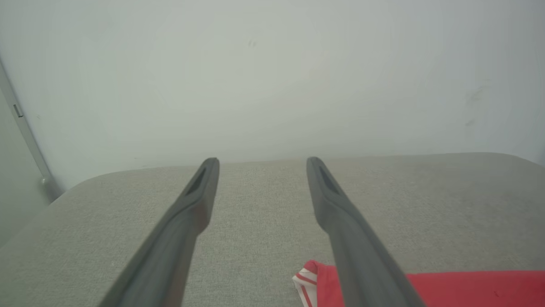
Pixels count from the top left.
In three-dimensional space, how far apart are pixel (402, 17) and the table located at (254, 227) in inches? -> ~26.3 inches
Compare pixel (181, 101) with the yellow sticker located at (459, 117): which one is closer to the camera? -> not in frame
